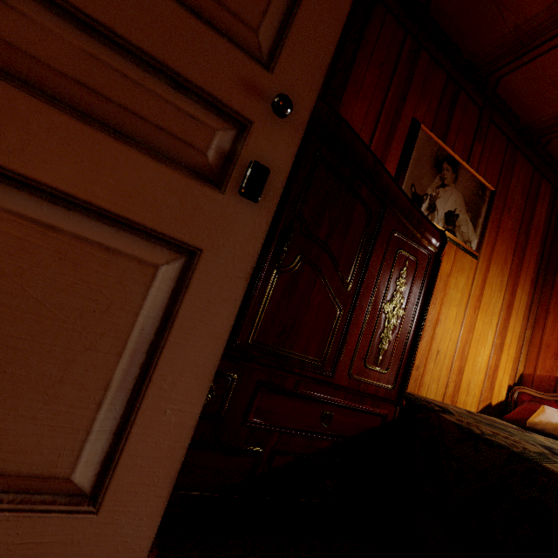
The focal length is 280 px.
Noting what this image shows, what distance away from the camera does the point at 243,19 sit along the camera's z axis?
0.72 metres

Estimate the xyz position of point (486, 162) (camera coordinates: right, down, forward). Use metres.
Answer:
(1.71, -0.96, 2.30)

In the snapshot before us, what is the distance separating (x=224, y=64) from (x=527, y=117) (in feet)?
9.37

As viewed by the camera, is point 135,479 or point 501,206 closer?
point 135,479

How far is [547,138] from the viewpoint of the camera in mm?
2439

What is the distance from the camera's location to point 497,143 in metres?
2.36

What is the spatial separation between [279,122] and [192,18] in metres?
0.30

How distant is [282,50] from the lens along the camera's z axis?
769mm

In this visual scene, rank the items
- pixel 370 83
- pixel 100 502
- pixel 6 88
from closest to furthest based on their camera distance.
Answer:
pixel 6 88 < pixel 100 502 < pixel 370 83

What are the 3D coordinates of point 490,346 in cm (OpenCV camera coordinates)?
(180, 57, 237)

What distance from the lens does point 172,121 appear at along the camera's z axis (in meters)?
0.65

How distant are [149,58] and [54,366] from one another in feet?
2.31

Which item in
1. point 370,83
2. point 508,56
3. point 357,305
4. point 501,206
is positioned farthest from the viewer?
point 501,206

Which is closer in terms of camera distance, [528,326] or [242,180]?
[242,180]

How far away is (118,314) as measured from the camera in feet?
2.02

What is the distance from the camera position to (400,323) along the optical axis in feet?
4.00

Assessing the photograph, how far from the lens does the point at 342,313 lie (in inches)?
42.2

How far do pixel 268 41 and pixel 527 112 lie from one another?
105 inches

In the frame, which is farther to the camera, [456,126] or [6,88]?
[456,126]

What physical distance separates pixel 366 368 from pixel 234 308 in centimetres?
70

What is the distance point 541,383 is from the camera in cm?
246

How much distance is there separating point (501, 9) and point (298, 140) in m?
2.07

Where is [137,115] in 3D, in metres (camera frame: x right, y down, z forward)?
(-0.32, -0.37, 0.62)
